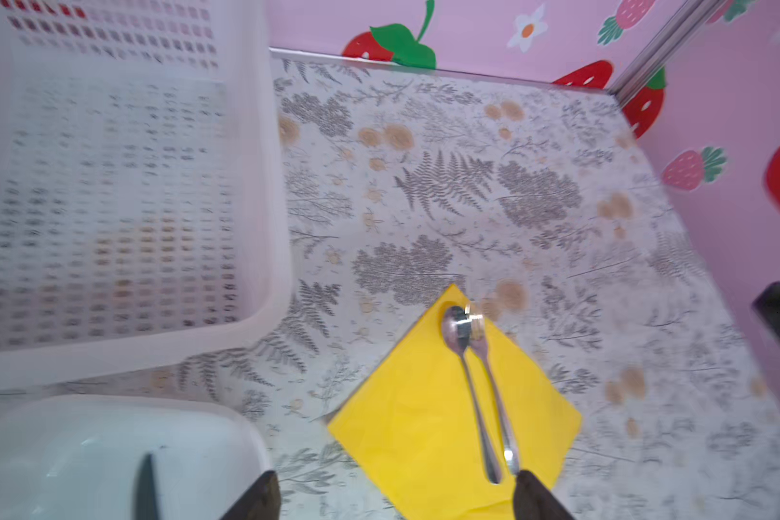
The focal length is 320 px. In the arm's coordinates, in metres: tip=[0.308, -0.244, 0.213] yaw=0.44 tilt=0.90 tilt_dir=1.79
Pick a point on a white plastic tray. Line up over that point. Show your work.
White plastic tray: at (120, 247)
Spot straight below the gripper: (330, 466)
Offset right in the image ≈ -0.194 m
Offset up in the image ≈ 0.165 m
Image right, in the arm's axes = (cos(yaw), sin(yaw)) = (cos(0.44), sin(0.44)) = (0.905, 0.426)
Image up, in the arm's axes = (-sin(yaw), cos(yaw)) = (-0.426, 0.905)
Move = offset right × image right + offset up × image up = -0.194 × (0.905, 0.426) + 0.165 × (-0.426, 0.905) = (-0.246, 0.067) m
New position = tip + move = (0.308, -0.244) + (-0.246, 0.067) = (0.062, -0.177) m
Distance to move = √((-0.246)² + 0.067²) = 0.255 m
Lined up before the move (within 0.02 m)? 0.255 ≥ 0.02, so no
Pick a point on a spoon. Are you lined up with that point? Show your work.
Spoon: at (455, 324)
Spot straight below the gripper: (330, 466)
Offset right in the image ≈ 0.113 m
Offset up in the image ≈ 0.121 m
Image right, in the arm's axes = (cos(yaw), sin(yaw)) = (cos(0.44), sin(0.44)) = (0.905, 0.426)
Image up, in the arm's axes = (-sin(yaw), cos(yaw)) = (-0.426, 0.905)
Move = offset right × image right + offset up × image up = 0.113 × (0.905, 0.426) + 0.121 × (-0.426, 0.905) = (0.051, 0.158) m
New position = tip + move = (0.308, -0.244) + (0.051, 0.158) = (0.359, -0.086) m
Distance to move = √(0.051² + 0.158²) = 0.166 m
Lined up (within 0.02 m)? 0.166 ≥ 0.02, so no
